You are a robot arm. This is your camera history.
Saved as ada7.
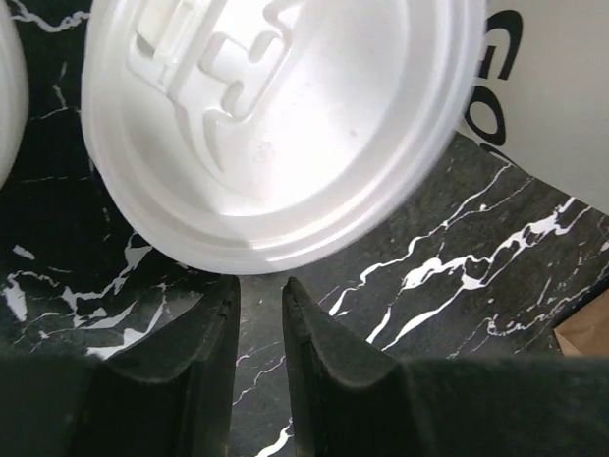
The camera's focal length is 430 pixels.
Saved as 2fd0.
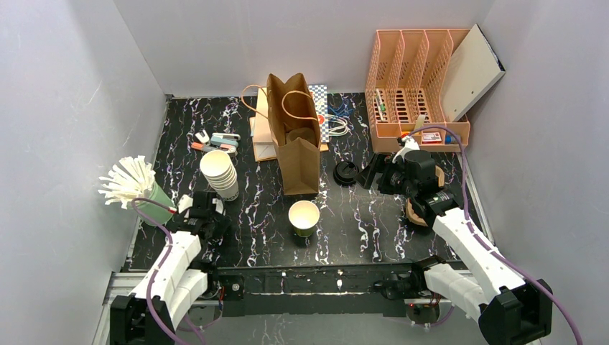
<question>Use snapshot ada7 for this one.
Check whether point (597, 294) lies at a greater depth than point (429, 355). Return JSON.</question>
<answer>{"value": true}</answer>
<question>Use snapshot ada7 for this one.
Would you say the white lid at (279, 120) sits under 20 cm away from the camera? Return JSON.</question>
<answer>{"value": true}</answer>
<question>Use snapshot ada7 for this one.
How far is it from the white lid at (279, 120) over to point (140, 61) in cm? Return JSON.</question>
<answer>{"value_cm": 3.5}</answer>
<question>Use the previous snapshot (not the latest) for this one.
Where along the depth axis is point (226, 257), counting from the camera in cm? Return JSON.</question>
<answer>{"value_cm": 11.2}</answer>
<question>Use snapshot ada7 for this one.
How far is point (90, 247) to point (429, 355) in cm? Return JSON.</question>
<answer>{"value_cm": 17.4}</answer>
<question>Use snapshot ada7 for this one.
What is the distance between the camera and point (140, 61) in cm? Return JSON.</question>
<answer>{"value_cm": 8.9}</answer>
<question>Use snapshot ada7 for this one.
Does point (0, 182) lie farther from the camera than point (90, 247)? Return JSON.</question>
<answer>{"value": false}</answer>
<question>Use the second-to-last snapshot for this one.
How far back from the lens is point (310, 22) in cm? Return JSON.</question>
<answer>{"value_cm": 9.9}</answer>
